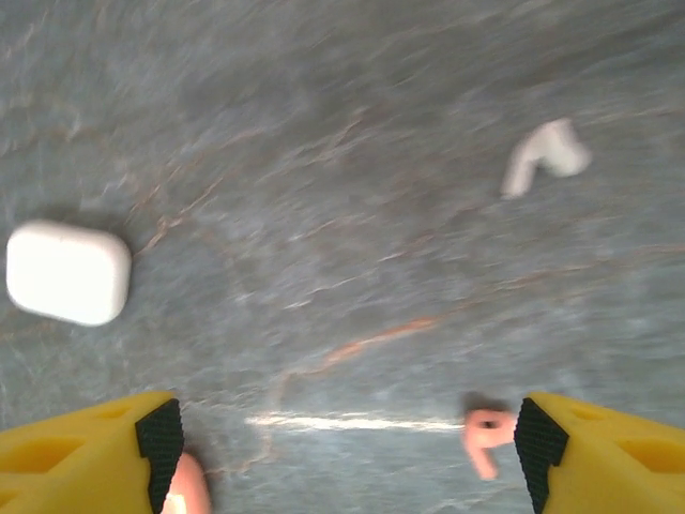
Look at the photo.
If the robot kept only the left half of the image, would the white earbud at (546,155) still be visible? Answer: No.
Which of the pink earbud at (487,434) or the white earbud at (546,155) survives longer if the picture is cropped downward from its top? Answer: The pink earbud.
